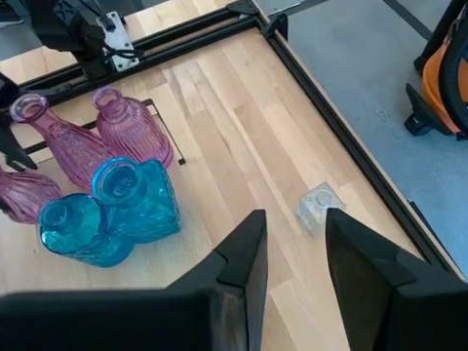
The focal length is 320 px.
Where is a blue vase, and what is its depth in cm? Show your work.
Position in the image: (77, 238)
Opposite edges: (58, 254), (106, 215)
Size in the image = √((106 - 58)² + (254 - 215)²) = 62 px
True size ≈ 5.6 cm
Distance = focal length · true size / size in the image = 320 · 5.6 / 62 = 28.9 cm
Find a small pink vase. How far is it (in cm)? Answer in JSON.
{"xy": [81, 151], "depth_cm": 36.1}
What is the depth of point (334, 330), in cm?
46.1
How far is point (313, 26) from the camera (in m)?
1.956
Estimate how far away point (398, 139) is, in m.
1.570
